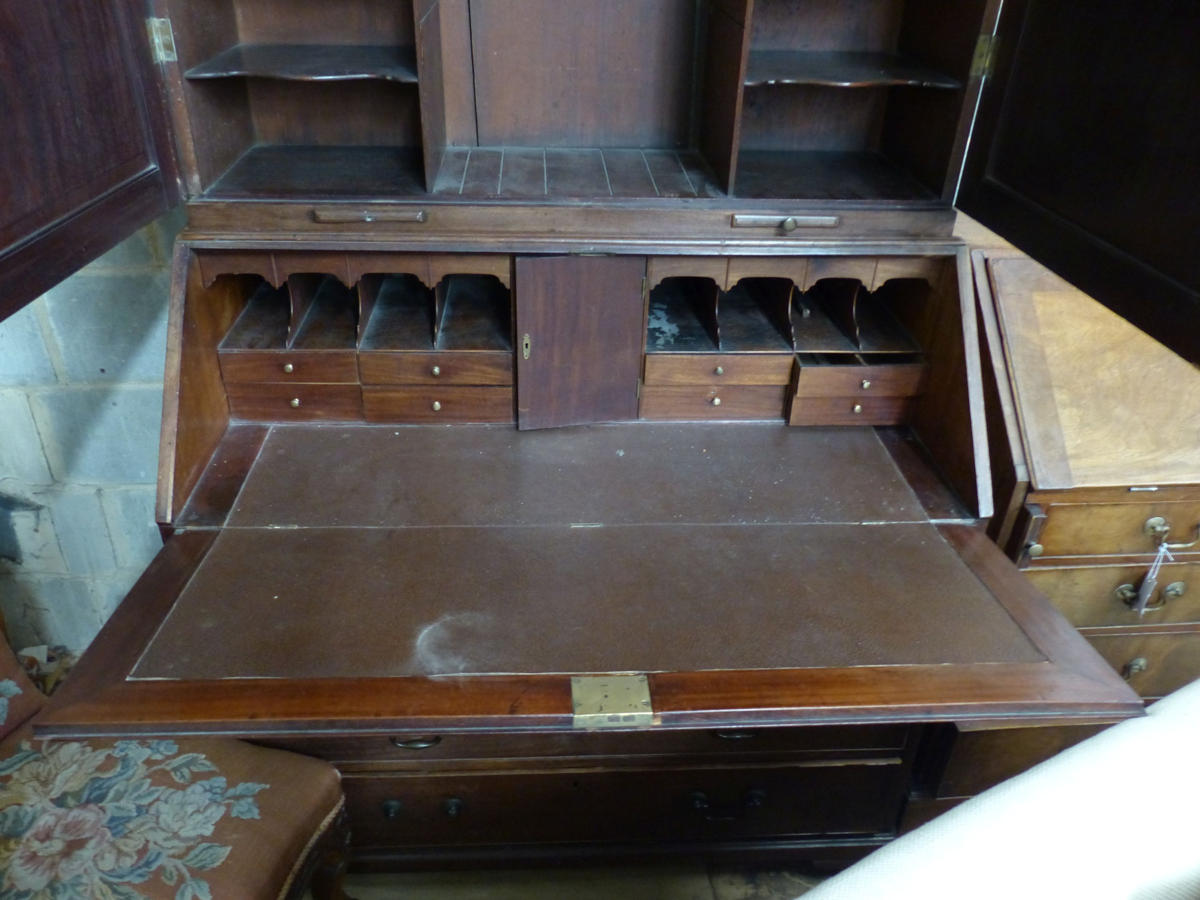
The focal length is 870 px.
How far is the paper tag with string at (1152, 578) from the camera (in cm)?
168.6
